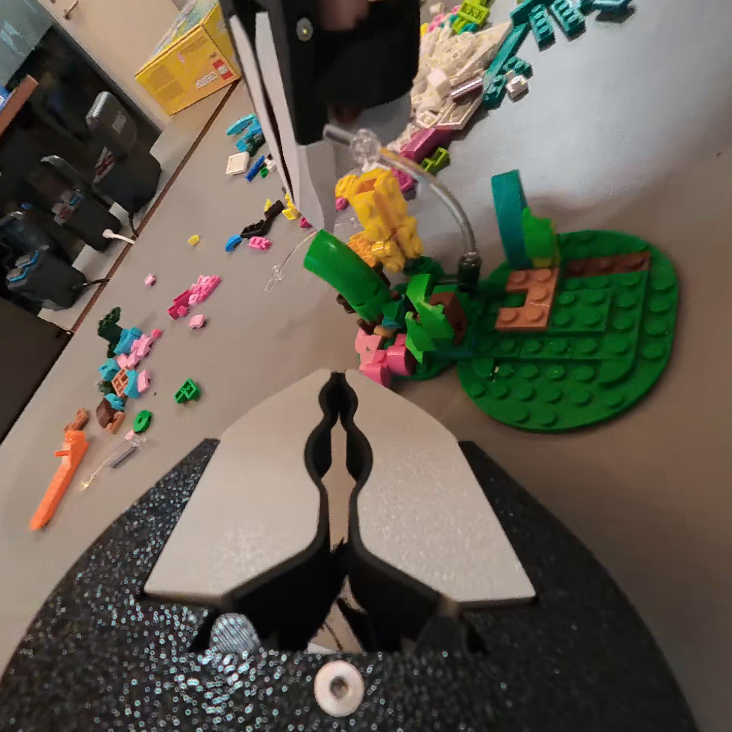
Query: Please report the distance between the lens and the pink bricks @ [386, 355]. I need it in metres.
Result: 0.168 metres
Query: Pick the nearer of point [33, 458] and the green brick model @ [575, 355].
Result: The green brick model @ [575, 355]
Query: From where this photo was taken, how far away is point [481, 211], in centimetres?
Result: 19.9 centimetres
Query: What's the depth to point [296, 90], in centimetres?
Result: 15.6 centimetres
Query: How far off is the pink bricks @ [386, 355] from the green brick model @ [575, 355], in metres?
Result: 0.067 metres
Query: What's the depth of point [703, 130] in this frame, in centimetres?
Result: 16.4 centimetres
